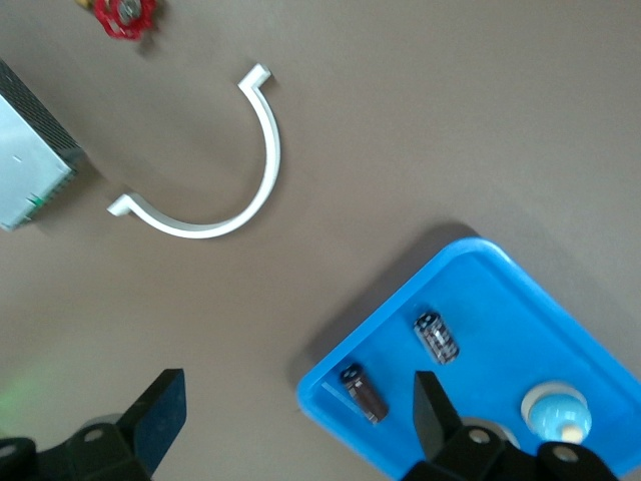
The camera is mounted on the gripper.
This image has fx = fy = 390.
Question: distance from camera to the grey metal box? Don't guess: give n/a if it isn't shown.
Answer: 0.344 metres

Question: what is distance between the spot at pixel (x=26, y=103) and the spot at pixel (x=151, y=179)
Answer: 0.122 metres

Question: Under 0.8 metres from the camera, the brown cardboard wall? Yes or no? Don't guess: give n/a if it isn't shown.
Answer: n/a

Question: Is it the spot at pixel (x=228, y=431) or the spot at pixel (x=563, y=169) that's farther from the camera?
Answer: The spot at pixel (x=228, y=431)

